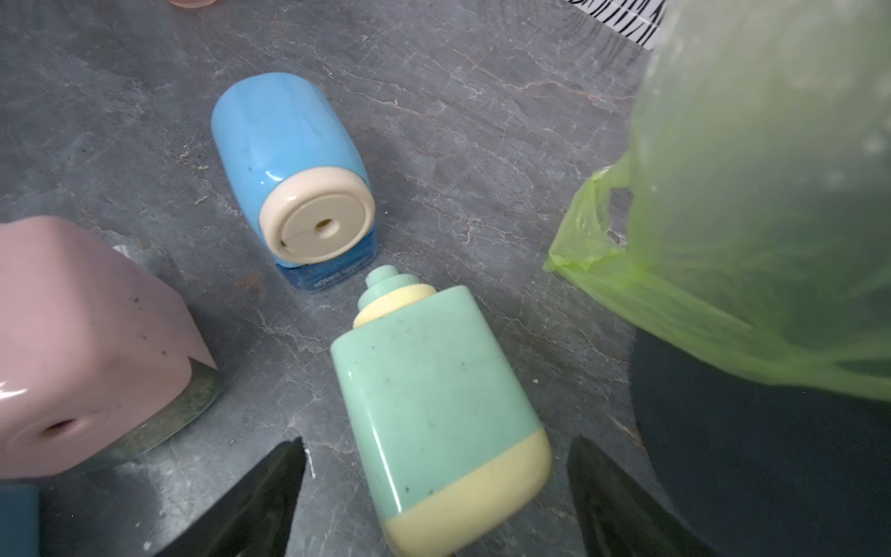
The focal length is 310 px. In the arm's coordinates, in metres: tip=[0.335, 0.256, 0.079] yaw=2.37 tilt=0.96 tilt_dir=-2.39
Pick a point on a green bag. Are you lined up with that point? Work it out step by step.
Green bag: at (750, 271)
Going straight down, the gripper lands at: (438, 455)
Offset right in the picture ≈ 0.062 m
Offset up in the picture ≈ 0.032 m
Picture right, in the arm's axes = (cos(yaw), sin(yaw)) = (cos(2.37), sin(2.37)) = (-0.717, 0.697)
Picture up, in the arm's axes = (-sin(yaw), cos(yaw)) = (-0.697, -0.717)
Move = offset right × picture right + offset up × picture up = 0.062 × (-0.717, 0.697) + 0.032 × (-0.697, -0.717) = (-0.067, 0.020) m
Goal = tip + move = (0.335, 0.256) + (-0.067, 0.020) = (0.268, 0.276) m
Length of the move = √((-0.067)² + 0.020²) = 0.070 m
Lined up (within 0.02 m)? 0.070 ≥ 0.02, so no
